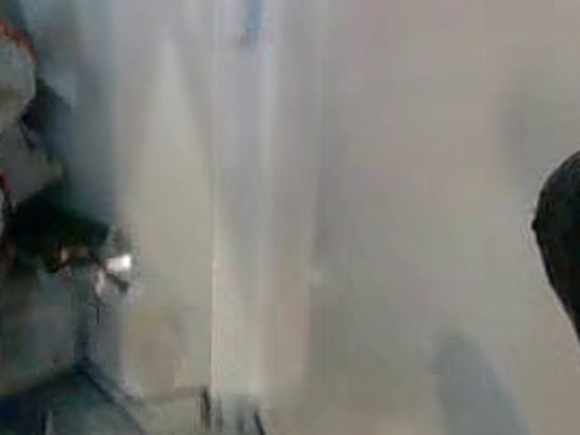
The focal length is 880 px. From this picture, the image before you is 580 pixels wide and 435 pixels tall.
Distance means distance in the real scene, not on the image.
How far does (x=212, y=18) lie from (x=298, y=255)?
0.129m

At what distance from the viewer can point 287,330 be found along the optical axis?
0.458m

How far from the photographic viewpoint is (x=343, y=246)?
40.2cm

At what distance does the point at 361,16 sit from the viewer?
352 mm

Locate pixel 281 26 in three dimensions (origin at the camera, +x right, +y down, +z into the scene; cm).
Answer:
(-0.4, -8.3, 37.6)

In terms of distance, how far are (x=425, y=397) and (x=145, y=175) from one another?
231 mm

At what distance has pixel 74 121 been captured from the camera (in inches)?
22.30

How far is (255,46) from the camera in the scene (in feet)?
1.262

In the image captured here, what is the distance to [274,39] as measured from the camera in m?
0.379

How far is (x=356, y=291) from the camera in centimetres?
40.3

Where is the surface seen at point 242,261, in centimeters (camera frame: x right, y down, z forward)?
(-2.6, 2.2, 46.4)

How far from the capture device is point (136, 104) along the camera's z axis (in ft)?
1.691

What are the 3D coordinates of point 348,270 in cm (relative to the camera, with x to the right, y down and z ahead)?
(2.5, 2.3, 40.3)

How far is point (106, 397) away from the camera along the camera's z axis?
0.637 m
